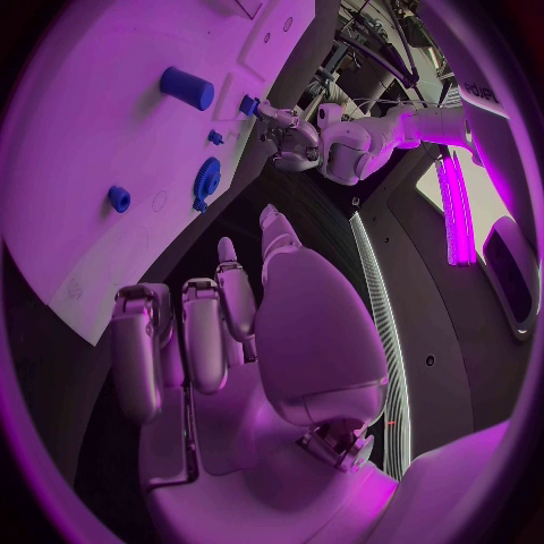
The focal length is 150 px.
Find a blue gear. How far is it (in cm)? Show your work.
Pixel: (209, 178)
Opposite edges: (194, 208), (217, 159)
Apparent size = √((217 − 194)² + (208 − 159)²) = 54 px
True size ≈ 7.5 cm
Distance = focal length × true size / apparent size = 150 × 7.5 / 54 = 20.8 cm
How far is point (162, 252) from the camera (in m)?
0.213
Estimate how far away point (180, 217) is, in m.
0.215
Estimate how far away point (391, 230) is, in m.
1.663
